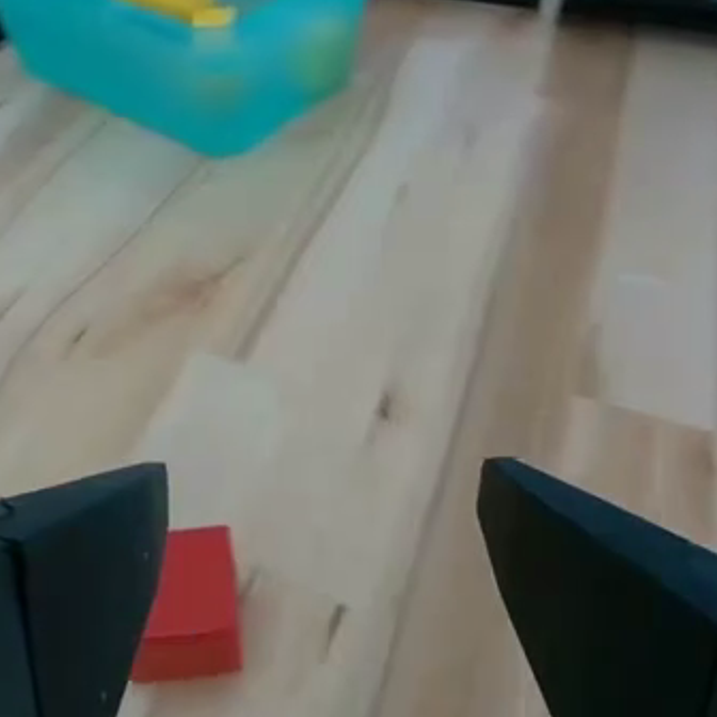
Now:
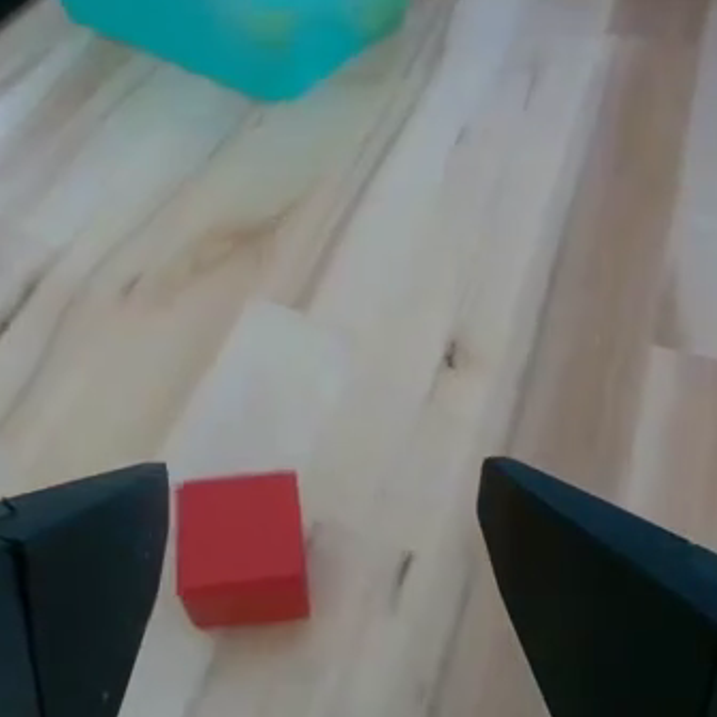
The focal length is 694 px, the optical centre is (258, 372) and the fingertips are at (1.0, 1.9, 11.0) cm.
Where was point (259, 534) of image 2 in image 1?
[193, 589]
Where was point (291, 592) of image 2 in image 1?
[223, 645]
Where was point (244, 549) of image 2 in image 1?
[176, 604]
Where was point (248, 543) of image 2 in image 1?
[182, 597]
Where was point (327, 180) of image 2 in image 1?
[271, 234]
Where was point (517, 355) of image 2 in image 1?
[450, 407]
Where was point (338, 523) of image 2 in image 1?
[274, 575]
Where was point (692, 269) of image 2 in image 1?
[613, 323]
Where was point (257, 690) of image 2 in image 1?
out of view
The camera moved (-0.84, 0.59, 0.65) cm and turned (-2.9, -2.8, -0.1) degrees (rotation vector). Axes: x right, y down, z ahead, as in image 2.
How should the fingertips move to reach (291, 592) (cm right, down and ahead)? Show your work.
In image 1: (223, 645)
Lens distortion: small
Without the rotation = (223, 645) rotated by (2.9, 2.8, 0.1) degrees = (257, 605)
Shift in x = 257 - 291 = -34 px
Pixels from centre = 257 - 258 = -1 px
Depth = (focal length * move right - pixels from centre * move ahead) / shift = (694 * (-0.84) - (-1) * 0.65) / (-34) = (-582.96 - (-0.65)) / (-34) = -582.31 / (-34) = 17.1 cm
Right of the camera = (x - centre x) * depth / focal length = (291 - 258) * 17.1 / 694 = 0.8 cm
Down from the camera = (y - centre y) * depth / focal length = (592 - 372) * 17.1 / 694 = 5.4 cm
Offset = (right, down, depth) - fingertips = (0.8, 5.4, 17.1) - (1.0, 1.9, 11.0) = (-0.2, 3.5, 6.1) cm
Between the fingers? no
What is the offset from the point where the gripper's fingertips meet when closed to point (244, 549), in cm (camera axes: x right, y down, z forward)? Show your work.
In image 1: (176, 604)
Lens distortion: small
Without the rotation = (176, 604) rotated by (2.9, 2.8, 0.1) degrees = (211, 564)
Shift in x = 211 - 244 = -33 px
Pixels from centre = 211 - 258 = -47 px
Depth = (focal length * move right - pixels from centre * move ahead) / shift = (694 * (-0.84) - (-47) * 0.65) / (-33) = (-582.96 - (-30.55)) / (-33) = -552.41 / (-33) = 16.7 cm
Right of the camera = (x - centre x) * depth / focal length = (244 - 258) * 16.7 / 694 = -0.3 cm
Down from the camera = (y - centre y) * depth / focal length = (549 - 372) * 16.7 / 694 = 4.3 cm
Offset = (right, down, depth) - fingertips = (-0.3, 4.3, 16.7) - (1.0, 1.9, 11.0) = (-1.3, 2.4, 5.7) cm
Between the fingers? no
